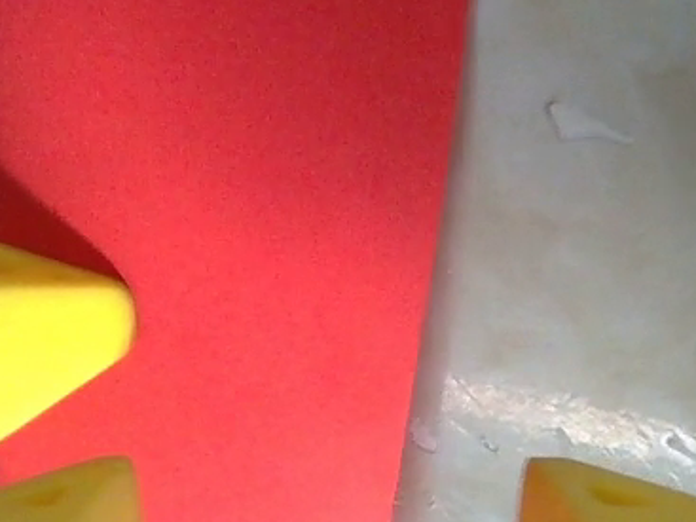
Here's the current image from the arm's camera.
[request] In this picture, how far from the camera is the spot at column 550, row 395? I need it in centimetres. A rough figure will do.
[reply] 15 centimetres
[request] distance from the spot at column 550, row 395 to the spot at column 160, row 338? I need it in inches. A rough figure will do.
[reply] 3 inches
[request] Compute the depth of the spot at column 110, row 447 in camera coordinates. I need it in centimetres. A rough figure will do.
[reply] 17 centimetres
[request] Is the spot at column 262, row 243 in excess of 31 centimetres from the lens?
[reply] No
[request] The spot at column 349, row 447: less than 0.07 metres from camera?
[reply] No
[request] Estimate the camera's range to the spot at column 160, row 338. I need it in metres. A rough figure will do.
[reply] 0.16 metres
